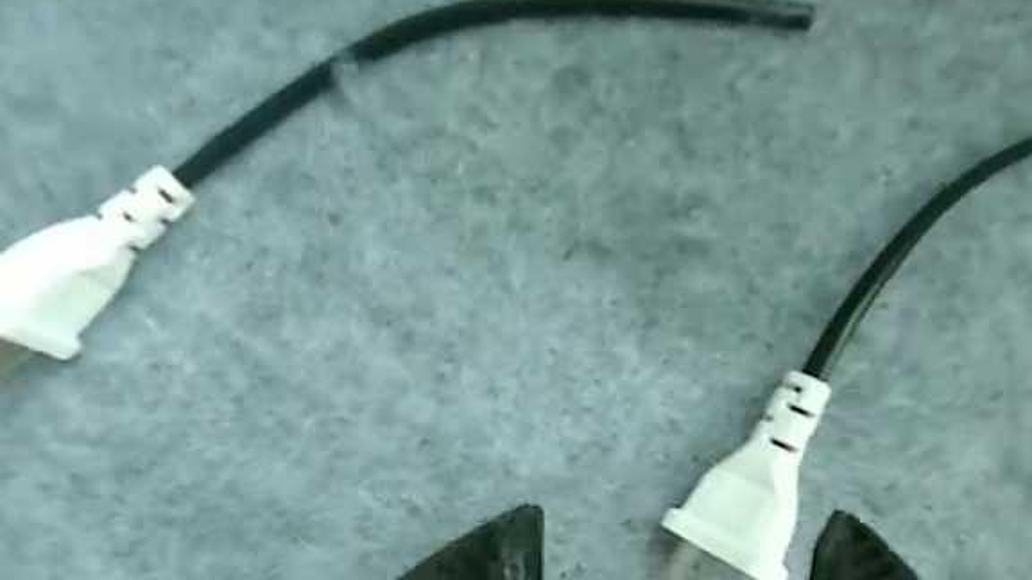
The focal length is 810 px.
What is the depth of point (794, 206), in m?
0.16
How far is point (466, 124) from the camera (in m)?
0.16
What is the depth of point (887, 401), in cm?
16.3
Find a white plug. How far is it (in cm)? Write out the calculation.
Position in the image: (65, 271)
Opposite edges: (9, 341), (124, 192)
Size in pixels = sqrt((124 - 9)^2 + (341 - 192)^2) = 188 px
Physical size: about 3.2 cm
Depth = focal length * physical size / size in pixels = 810 * 3.2 / 188 = 13.8 cm
